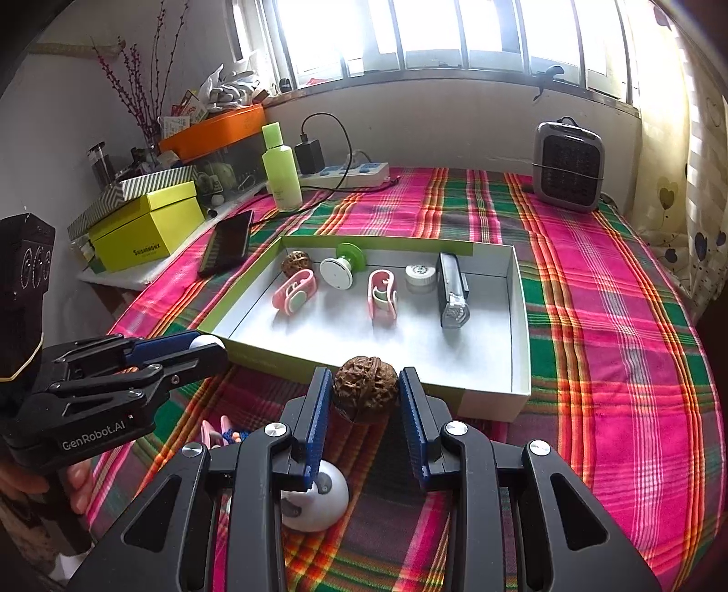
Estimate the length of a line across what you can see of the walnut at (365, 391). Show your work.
Physical size: about 2.8 cm
Opposite edges: (363, 423), (368, 357)
Size in pixels = sqrt((368 - 363)^2 + (423 - 357)^2) = 66 px
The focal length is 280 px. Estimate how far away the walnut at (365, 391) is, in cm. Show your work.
Depth = focal length * physical size / size in pixels = 280 * 2.8 / 66 = 11.9 cm
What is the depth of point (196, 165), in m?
0.534
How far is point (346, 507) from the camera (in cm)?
12.5
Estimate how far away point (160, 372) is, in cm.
10.8
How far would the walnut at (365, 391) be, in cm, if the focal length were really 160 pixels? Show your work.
Depth = focal length * physical size / size in pixels = 160 * 2.8 / 66 = 6.8 cm
